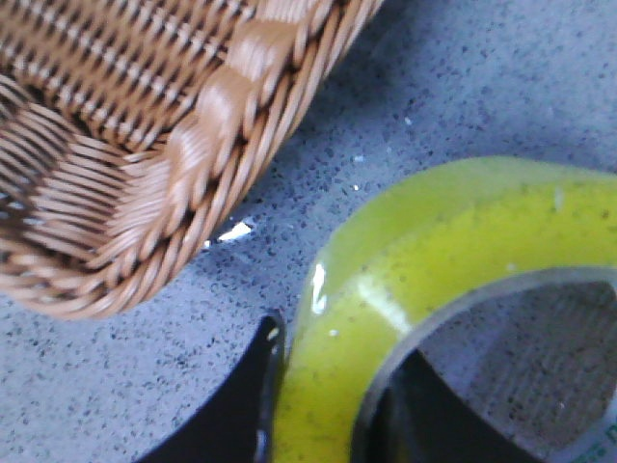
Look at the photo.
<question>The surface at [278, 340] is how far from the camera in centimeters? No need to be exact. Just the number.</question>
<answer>11</answer>
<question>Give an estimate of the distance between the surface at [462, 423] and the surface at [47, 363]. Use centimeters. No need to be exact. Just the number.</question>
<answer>19</answer>
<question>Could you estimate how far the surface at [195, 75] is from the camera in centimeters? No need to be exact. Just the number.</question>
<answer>18</answer>
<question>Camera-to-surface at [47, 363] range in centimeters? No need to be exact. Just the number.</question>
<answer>20</answer>
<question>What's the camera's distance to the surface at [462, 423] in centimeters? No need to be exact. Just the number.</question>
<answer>7</answer>
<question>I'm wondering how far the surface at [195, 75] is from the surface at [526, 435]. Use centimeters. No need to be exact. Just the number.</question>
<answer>20</answer>
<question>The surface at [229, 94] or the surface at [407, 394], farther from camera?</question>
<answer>surface at [229, 94]</answer>
